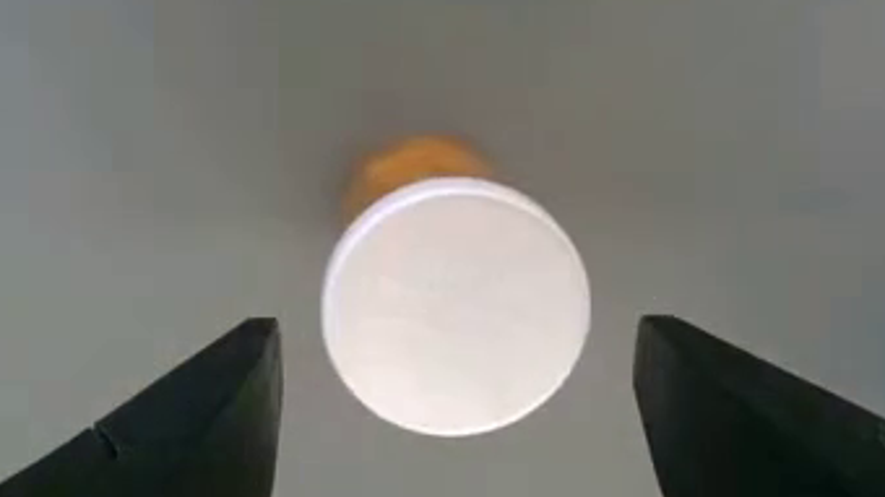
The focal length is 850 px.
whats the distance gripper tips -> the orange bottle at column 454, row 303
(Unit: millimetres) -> 36mm.
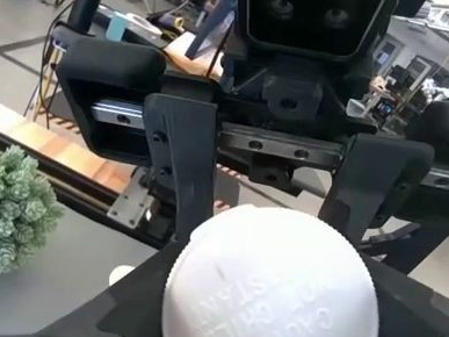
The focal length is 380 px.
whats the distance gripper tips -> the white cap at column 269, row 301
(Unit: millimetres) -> 37mm.
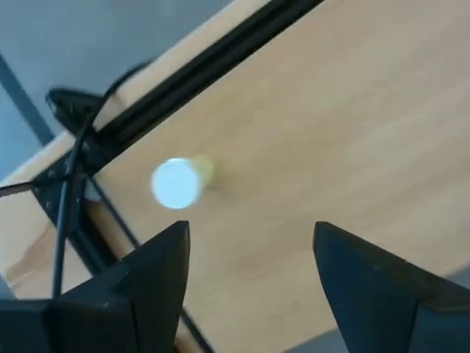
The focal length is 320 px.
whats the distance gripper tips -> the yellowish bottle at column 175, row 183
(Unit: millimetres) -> 74mm.
